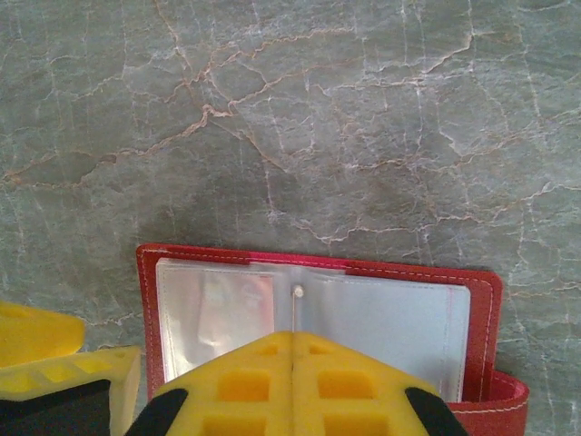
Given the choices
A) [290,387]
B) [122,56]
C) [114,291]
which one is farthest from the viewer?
[114,291]

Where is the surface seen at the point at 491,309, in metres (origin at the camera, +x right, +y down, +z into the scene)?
(0.074, 0.036, 0.133)

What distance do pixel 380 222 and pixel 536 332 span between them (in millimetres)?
72

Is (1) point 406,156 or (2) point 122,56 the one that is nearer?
(1) point 406,156

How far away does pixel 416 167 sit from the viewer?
0.14 metres

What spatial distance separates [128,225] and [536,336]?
186mm

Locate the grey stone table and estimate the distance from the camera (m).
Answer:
(272, 109), 0.147 m

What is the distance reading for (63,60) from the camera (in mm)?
171

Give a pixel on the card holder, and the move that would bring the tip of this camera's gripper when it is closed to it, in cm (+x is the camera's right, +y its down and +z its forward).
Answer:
(390, 318), offset (3.8, 0.6, 4.8)

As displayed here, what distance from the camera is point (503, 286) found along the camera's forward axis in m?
0.13

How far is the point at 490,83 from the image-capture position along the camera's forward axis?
0.407 feet

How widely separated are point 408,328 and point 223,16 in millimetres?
147

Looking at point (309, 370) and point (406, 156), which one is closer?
point (309, 370)

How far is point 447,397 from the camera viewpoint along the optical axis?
139mm

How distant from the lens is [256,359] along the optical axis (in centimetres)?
7.5

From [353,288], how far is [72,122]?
15.8cm

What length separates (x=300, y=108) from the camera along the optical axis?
14.4 cm

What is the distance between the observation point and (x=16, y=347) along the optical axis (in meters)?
0.14

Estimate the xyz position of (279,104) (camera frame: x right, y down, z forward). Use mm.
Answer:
(-6, -46, 146)
